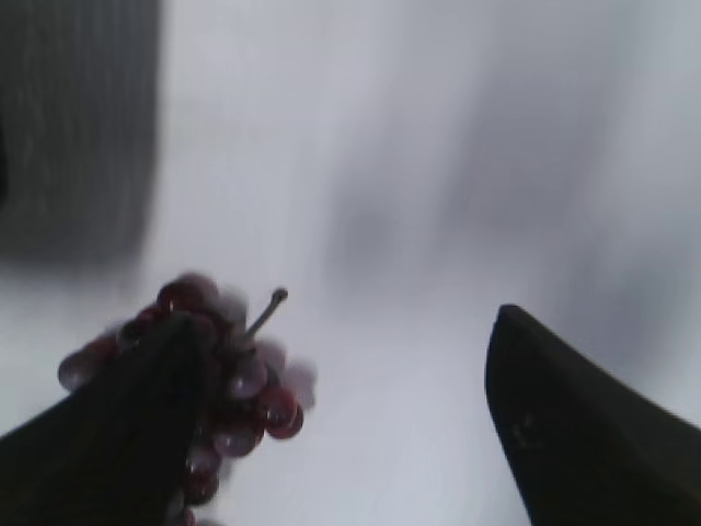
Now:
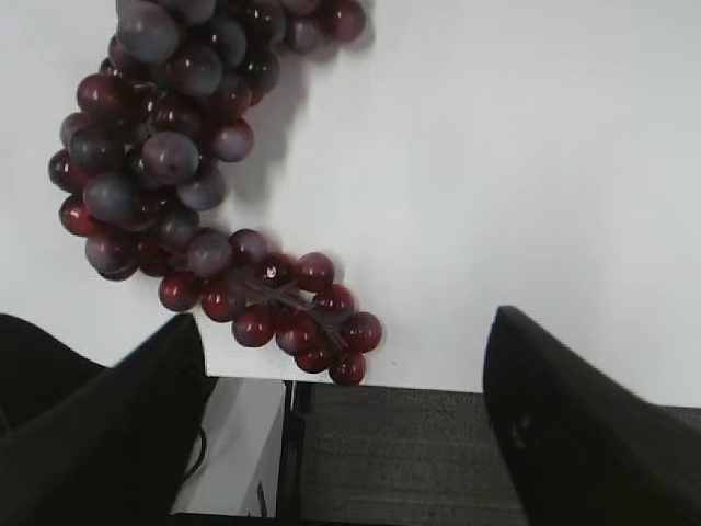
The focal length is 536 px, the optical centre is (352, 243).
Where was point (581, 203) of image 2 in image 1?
out of view
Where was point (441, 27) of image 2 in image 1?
[371, 411]
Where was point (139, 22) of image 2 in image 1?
out of view
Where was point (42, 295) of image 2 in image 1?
out of view
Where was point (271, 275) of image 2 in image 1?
out of view
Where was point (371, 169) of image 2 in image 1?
[303, 496]
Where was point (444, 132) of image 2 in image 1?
[368, 477]
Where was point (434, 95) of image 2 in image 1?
[361, 454]
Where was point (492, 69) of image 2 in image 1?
[415, 441]
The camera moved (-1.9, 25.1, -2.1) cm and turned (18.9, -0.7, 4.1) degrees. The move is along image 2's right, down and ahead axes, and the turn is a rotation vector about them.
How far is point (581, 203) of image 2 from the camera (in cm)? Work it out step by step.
Match in image 1: out of view, so can't triangulate
Depth by eye ≈ 24.7 cm
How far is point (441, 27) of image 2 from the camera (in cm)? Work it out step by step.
Match in image 1: (371, 411)
Lens distortion: small
Without the rotation = (371, 411) rotated by (-18.9, 0.7, -4.1) degrees = (403, 634)
Parallax in y = 634 − 27 = 607 px
Pixels from centre = 634 − 243 = 391 px
Depth = (focal length × move down − pixels from centre × move ahead) / parallax = (536 × 25.1 − 391 × (-2.1)) / 607 = (13453.6 − (-821.1)) / 607 = 14274.7 / 607 = 23.5 cm
